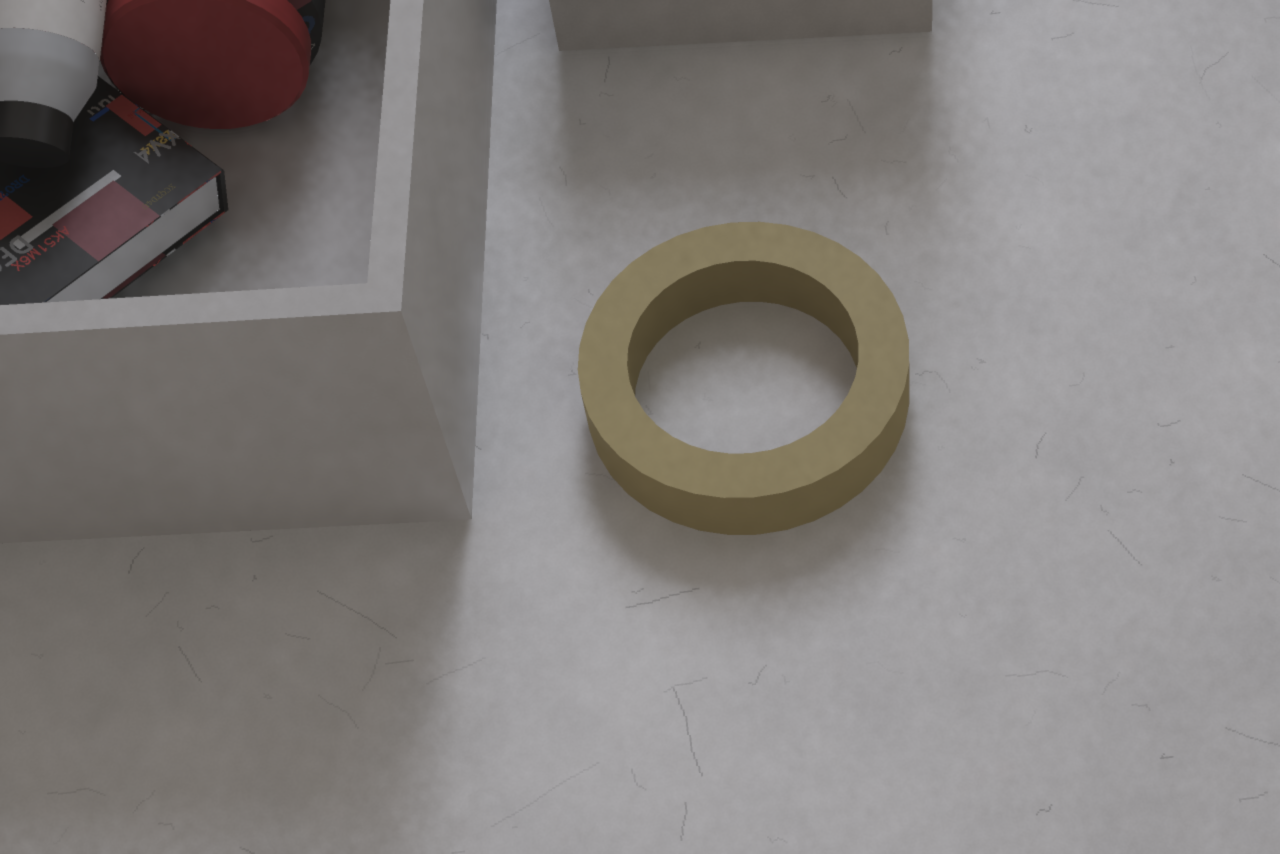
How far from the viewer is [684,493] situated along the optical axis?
2.317 ft

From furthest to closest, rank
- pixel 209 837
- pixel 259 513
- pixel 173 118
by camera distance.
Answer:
pixel 173 118 → pixel 259 513 → pixel 209 837

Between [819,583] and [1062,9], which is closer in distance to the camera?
[819,583]

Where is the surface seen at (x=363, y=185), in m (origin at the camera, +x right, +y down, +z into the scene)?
(-0.101, -0.088, 0.812)

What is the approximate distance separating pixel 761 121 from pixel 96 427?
10.62 inches

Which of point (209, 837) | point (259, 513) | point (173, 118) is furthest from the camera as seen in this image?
point (173, 118)

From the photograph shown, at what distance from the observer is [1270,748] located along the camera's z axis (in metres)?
0.664

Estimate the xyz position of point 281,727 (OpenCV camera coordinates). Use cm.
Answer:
(-11.3, 9.5, 70.2)

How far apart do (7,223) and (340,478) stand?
156mm

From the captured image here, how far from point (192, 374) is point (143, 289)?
0.146 metres

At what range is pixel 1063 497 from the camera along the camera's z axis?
28.21 inches

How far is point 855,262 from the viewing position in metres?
0.745

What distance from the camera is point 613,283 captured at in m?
0.751

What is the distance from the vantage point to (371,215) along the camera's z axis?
2.638ft

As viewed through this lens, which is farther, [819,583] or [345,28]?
[345,28]

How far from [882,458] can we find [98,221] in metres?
0.280

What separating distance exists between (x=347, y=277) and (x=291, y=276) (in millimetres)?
20

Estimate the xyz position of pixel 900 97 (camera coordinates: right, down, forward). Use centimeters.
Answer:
(9.5, -12.0, 81.1)

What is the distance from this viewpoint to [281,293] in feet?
2.106

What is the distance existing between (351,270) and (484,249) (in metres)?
0.048

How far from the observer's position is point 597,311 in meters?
0.745

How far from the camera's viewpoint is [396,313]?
63.5cm
